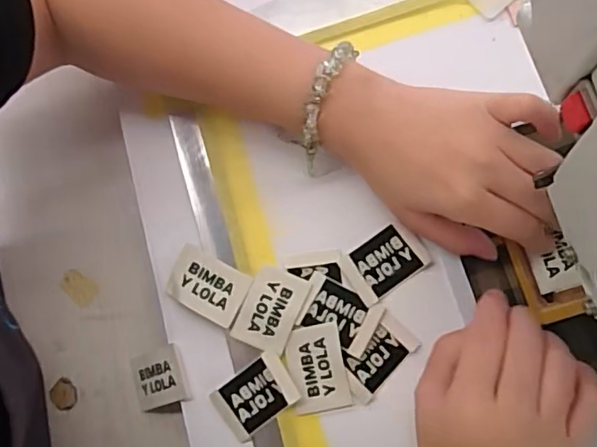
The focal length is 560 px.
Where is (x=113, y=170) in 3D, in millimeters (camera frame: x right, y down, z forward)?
(-128, -37, 398)

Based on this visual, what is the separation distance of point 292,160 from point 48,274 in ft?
0.603

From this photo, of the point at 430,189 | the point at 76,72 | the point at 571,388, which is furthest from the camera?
the point at 76,72

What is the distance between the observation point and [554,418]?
252 mm

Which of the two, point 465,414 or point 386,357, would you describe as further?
point 386,357

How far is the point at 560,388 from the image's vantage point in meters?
0.255

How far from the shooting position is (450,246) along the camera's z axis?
317 millimetres

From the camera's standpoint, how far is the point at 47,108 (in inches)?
16.36

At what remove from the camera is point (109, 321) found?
381mm

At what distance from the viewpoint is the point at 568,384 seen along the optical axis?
0.256m

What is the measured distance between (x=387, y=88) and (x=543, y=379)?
17.1 centimetres

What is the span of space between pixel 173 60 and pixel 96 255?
0.488 feet

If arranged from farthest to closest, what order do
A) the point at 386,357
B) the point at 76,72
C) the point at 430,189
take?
the point at 76,72, the point at 386,357, the point at 430,189

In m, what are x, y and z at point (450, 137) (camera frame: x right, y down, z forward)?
(0.080, -0.045, 0.290)

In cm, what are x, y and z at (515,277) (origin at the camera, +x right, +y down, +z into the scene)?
(12.8, 3.2, 32.1)

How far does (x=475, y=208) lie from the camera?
288mm

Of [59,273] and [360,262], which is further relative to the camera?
[59,273]

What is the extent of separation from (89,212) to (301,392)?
0.192 metres

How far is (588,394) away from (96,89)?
0.366 metres

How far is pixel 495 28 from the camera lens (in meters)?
0.352

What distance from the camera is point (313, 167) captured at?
1.168 ft

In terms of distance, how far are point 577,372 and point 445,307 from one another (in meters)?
0.085

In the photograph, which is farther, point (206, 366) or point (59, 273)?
point (59, 273)
